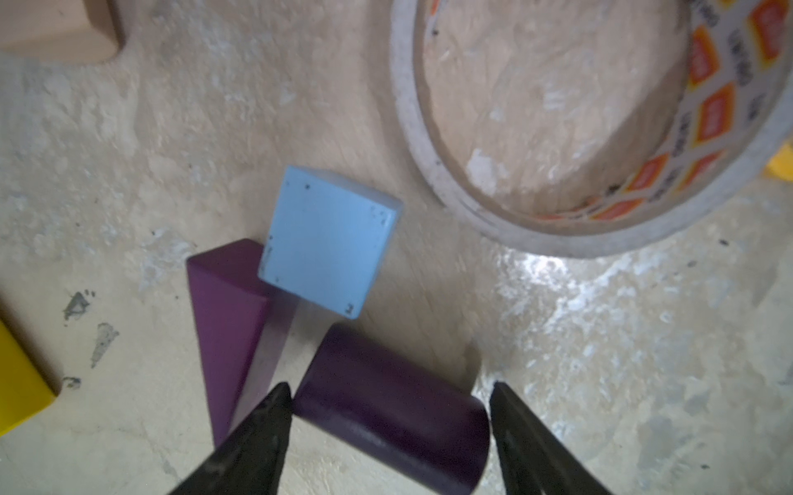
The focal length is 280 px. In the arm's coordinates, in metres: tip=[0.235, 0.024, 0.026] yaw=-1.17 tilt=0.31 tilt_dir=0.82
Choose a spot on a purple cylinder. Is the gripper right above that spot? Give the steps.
Purple cylinder: at (387, 419)
Going straight down, the gripper lands at: (393, 404)
Offset right in the image ~ -0.002 m
Offset up in the image ~ 0.001 m
Image right, in the arm's axes = (cos(yaw), sin(yaw)) = (cos(-1.17), sin(-1.17)) = (0.390, -0.921)
Image up, in the arm's axes = (-sin(yaw), cos(yaw)) = (0.921, 0.390)
Move = offset right * image right + offset up * image up = -0.002 * (0.390, -0.921) + 0.001 * (0.921, 0.390) = (0.000, 0.002) m
New position = tip + move = (0.235, 0.024) + (0.000, 0.002) = (0.235, 0.026) m
Distance to move = sqrt(0.000**2 + 0.002**2) = 0.002 m
Lined up (within 0.02 m)? 0.002 < 0.02, so yes
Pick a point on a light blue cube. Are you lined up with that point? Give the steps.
Light blue cube: at (331, 240)
Going straight down, the gripper lands at: (393, 404)
Offset right in the image ~ -0.016 m
Offset up in the image ~ 0.055 m
Image right, in the arm's axes = (cos(yaw), sin(yaw)) = (cos(-1.17), sin(-1.17)) = (0.390, -0.921)
Image up, in the arm's axes = (-sin(yaw), cos(yaw)) = (0.921, 0.390)
Move = offset right * image right + offset up * image up = -0.016 * (0.390, -0.921) + 0.055 * (0.921, 0.390) = (0.044, 0.036) m
New position = tip + move = (0.235, 0.024) + (0.044, 0.036) = (0.279, 0.060) m
Distance to move = sqrt(0.044**2 + 0.036**2) = 0.057 m
Lined up (within 0.02 m)? 0.057 >= 0.02, so no
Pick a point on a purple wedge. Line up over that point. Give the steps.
Purple wedge: at (228, 320)
Going straight down, the gripper lands at: (393, 404)
Offset right in the image ~ -0.047 m
Offset up in the image ~ 0.032 m
Image right, in the arm's axes = (cos(yaw), sin(yaw)) = (cos(-1.17), sin(-1.17)) = (0.390, -0.921)
Image up, in the arm's axes = (-sin(yaw), cos(yaw)) = (0.921, 0.390)
Move = offset right * image right + offset up * image up = -0.047 * (0.390, -0.921) + 0.032 * (0.921, 0.390) = (0.011, 0.056) m
New position = tip + move = (0.235, 0.024) + (0.011, 0.056) = (0.246, 0.080) m
Distance to move = sqrt(0.011**2 + 0.056**2) = 0.057 m
Lined up before moving (within 0.02 m)? 0.057 >= 0.02, so no
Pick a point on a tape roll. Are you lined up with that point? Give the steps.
Tape roll: at (411, 128)
Going straight down, the gripper lands at: (393, 404)
Offset right in the image ~ 0.005 m
Offset up in the image ~ 0.081 m
Image right, in the arm's axes = (cos(yaw), sin(yaw)) = (cos(-1.17), sin(-1.17)) = (0.390, -0.921)
Image up, in the arm's axes = (-sin(yaw), cos(yaw)) = (0.921, 0.390)
Move = offset right * image right + offset up * image up = 0.005 * (0.390, -0.921) + 0.081 * (0.921, 0.390) = (0.077, 0.027) m
New position = tip + move = (0.235, 0.024) + (0.077, 0.027) = (0.312, 0.051) m
Distance to move = sqrt(0.077**2 + 0.027**2) = 0.082 m
Lined up (within 0.02 m)? 0.082 >= 0.02, so no
